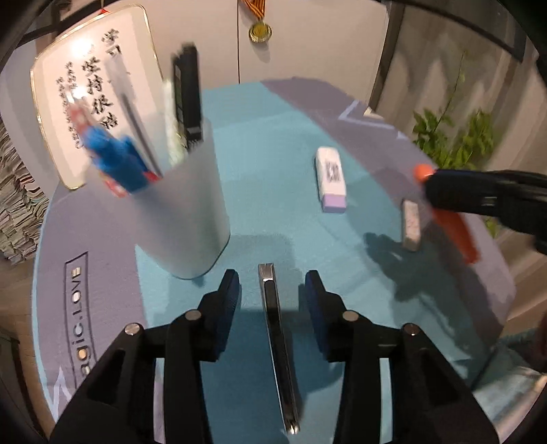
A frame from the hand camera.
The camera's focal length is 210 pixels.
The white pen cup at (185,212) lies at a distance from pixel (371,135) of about 0.285 m.
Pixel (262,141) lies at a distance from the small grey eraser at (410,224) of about 0.188 m.
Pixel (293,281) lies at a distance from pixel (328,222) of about 0.062 m.
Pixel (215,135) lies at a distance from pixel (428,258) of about 0.281 m.
